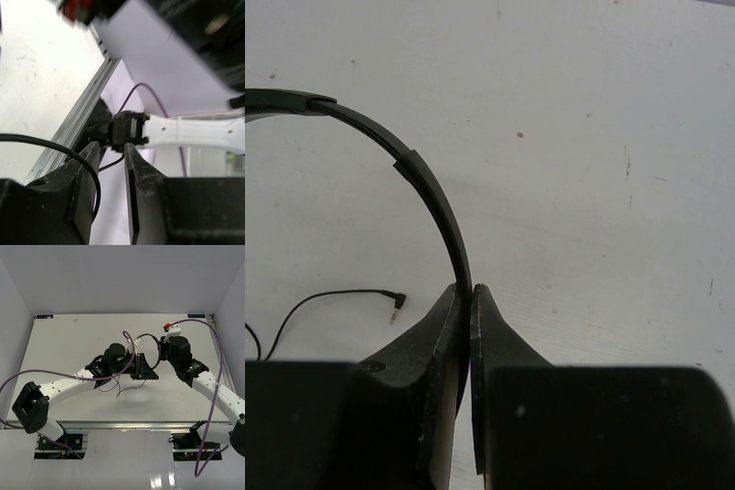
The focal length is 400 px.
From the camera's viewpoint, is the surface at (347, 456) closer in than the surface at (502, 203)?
Yes.
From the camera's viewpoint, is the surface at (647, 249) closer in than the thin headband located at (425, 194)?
No.
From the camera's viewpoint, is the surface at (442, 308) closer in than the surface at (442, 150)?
Yes.
